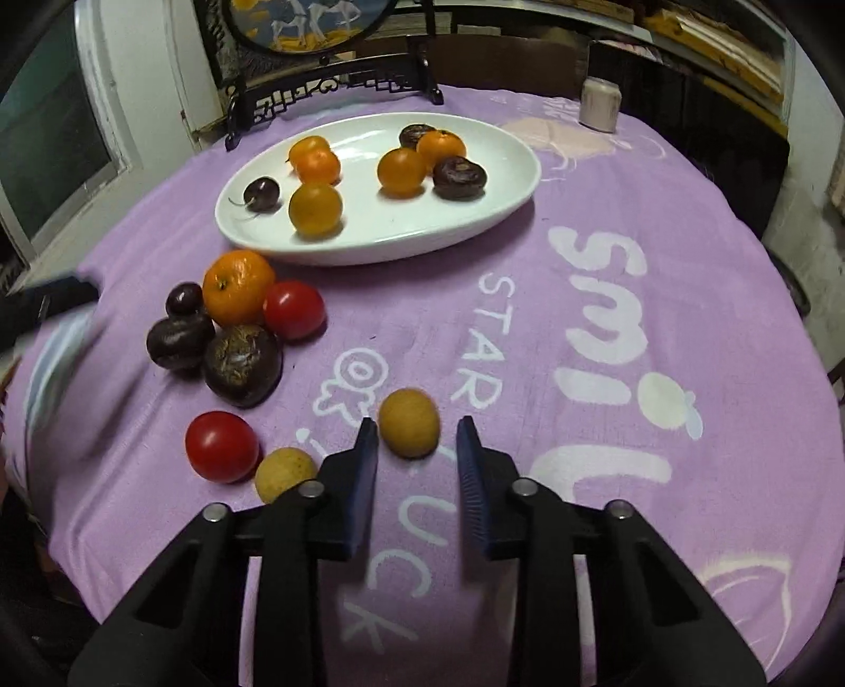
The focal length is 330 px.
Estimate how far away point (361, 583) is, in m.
0.094
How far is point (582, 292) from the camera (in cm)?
17.0
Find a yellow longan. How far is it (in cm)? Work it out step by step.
Position in the image: (409, 420)
Edge pixels: (409, 388), (409, 458)
Size in the image = 458 − 388 = 70 px
Physical size ≈ 2.6 cm
Depth = focal length × physical size ÷ size in the image = 330 × 2.6 ÷ 70 = 12.3 cm
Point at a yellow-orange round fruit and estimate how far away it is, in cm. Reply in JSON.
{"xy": [400, 173], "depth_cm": 20.9}
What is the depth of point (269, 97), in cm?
42.6
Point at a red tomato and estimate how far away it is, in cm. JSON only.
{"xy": [221, 447], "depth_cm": 10.6}
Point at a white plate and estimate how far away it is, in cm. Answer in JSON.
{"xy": [515, 163], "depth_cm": 22.7}
